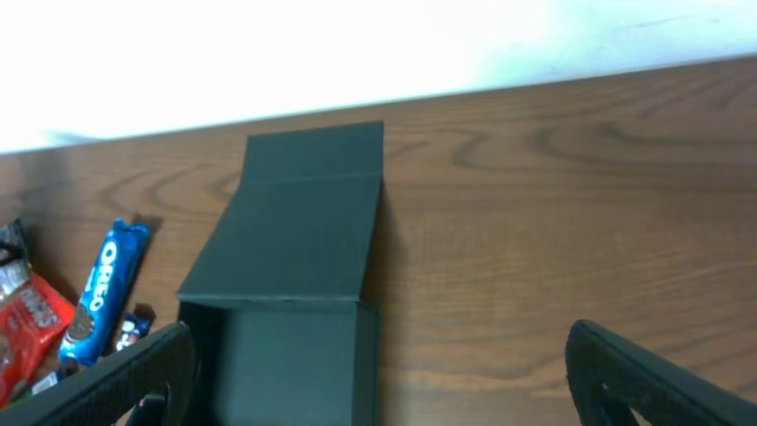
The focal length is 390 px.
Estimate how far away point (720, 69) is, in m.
0.425
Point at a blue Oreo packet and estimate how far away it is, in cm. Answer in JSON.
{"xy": [111, 276], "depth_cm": 48.7}
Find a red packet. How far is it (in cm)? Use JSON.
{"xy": [38, 314], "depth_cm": 51.5}
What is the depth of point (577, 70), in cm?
47.1
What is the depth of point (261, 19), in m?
0.428
